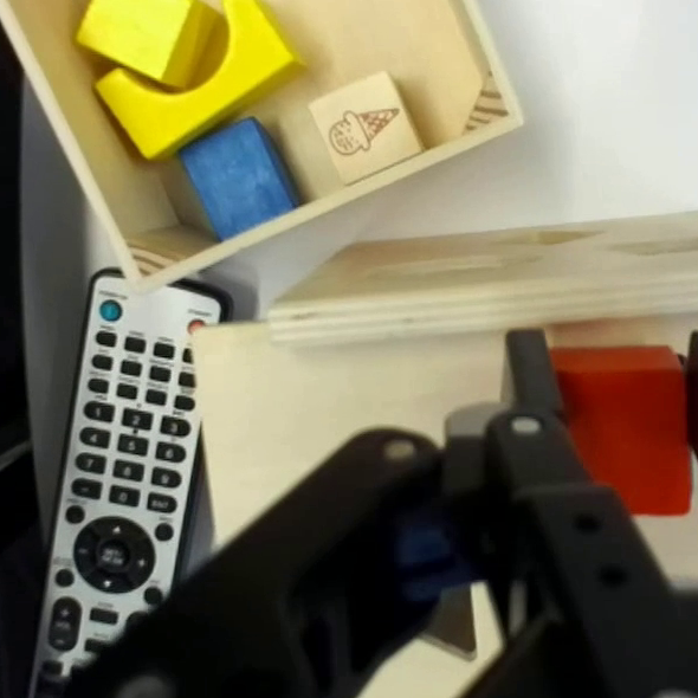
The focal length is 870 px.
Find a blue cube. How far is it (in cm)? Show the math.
Position in the image: (238, 174)
Endpoints: (199, 196), (279, 158)
Size in the image = √((279 − 199)² + (196 − 158)²) = 89 px
Actual size ≈ 3.2 cm
Depth = focal length × actual size ÷ size in the image = 870 × 3.2 ÷ 89 = 31.3 cm
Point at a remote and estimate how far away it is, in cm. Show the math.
Position in the image: (127, 485)
Endpoints: (58, 488), (192, 510)
Size in the image = √((192 − 58)² + (510 − 488)²) = 136 px
Actual size ≈ 5.0 cm
Depth = focal length × actual size ÷ size in the image = 870 × 5.0 ÷ 136 = 32.0 cm
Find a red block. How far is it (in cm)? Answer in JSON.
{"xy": [621, 381], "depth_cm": 16.1}
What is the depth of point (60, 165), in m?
0.321
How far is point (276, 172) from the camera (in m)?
0.304
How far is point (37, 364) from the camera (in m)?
0.333
